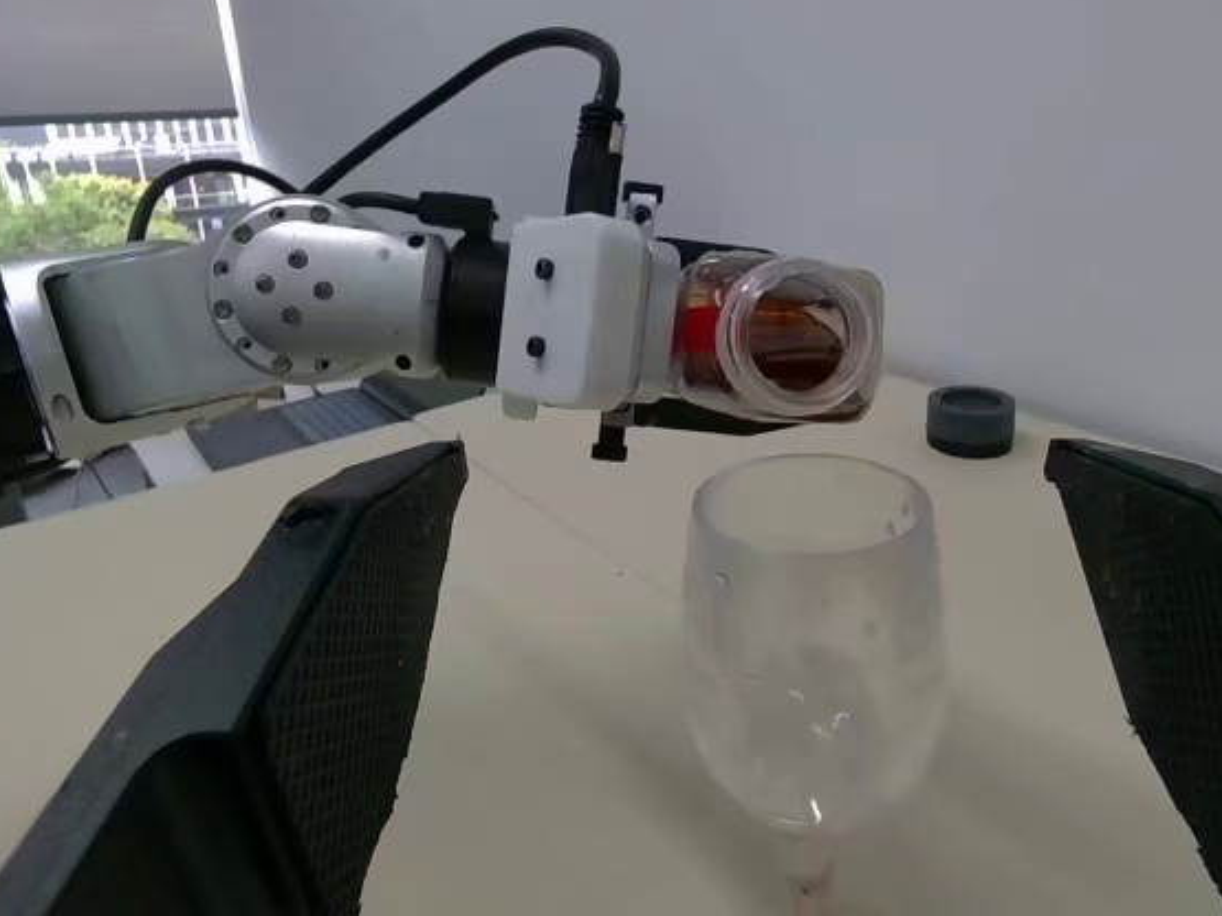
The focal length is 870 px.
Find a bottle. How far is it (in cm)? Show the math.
Position in the image: (776, 331)
Opposite edges: (677, 325), (882, 352)
Apparent size = √((882 − 677)² + (352 − 325)²) = 207 px
Physical size ≈ 5.5 cm
Depth = focal length × physical size ÷ apparent size = 870 × 5.5 ÷ 207 = 23.1 cm
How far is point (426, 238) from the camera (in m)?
0.26
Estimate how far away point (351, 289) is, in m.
0.25
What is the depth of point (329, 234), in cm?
25.5
